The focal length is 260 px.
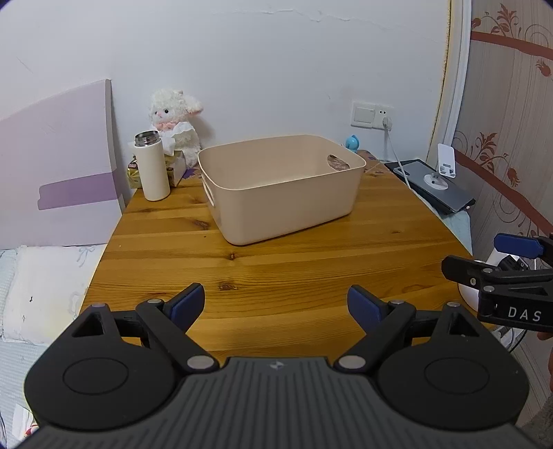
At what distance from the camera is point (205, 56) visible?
2.025 ft

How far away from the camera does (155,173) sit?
514 millimetres

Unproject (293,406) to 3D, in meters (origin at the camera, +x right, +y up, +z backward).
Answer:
(0.003, -0.038, -0.045)

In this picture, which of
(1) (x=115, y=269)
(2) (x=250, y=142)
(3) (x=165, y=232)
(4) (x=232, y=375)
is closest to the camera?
(4) (x=232, y=375)

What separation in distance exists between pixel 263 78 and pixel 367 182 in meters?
0.438

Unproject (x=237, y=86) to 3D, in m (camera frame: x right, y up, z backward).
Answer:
(-0.121, 0.419, -0.695)

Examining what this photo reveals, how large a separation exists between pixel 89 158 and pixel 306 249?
0.707 m

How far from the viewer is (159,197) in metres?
0.549

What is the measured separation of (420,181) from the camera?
0.778 m

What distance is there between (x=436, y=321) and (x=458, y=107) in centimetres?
107.5

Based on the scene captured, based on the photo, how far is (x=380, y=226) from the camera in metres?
0.508

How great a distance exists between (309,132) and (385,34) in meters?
0.456

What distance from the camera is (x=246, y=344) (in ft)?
0.972

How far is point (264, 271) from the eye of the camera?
1.307 ft

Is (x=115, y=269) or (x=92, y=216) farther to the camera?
(x=92, y=216)

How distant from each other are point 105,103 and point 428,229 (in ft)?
3.049

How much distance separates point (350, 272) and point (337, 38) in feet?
2.307

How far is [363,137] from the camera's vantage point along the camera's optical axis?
0.860 m

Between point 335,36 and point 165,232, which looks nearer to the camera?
point 165,232

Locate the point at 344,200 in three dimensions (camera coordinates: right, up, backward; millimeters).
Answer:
(125, 47, -476)

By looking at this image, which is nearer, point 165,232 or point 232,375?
point 232,375

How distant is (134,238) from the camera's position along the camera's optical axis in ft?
1.455

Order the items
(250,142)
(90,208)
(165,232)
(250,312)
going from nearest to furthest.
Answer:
(250,312)
(165,232)
(250,142)
(90,208)
